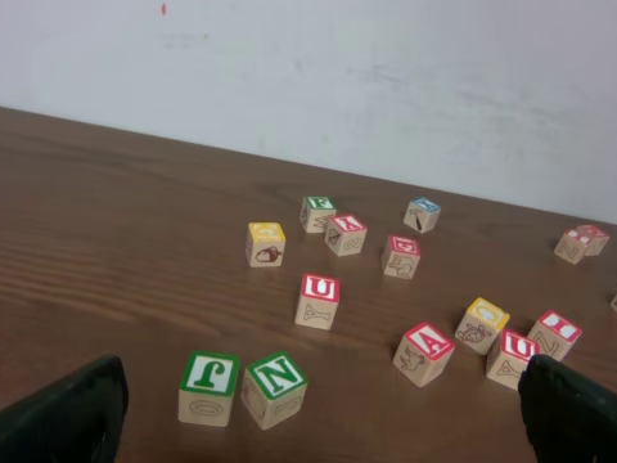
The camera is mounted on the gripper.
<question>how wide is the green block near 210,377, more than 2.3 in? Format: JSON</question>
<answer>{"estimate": false}</answer>
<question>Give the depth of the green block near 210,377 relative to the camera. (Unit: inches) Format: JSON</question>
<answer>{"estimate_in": 9.7}</answer>
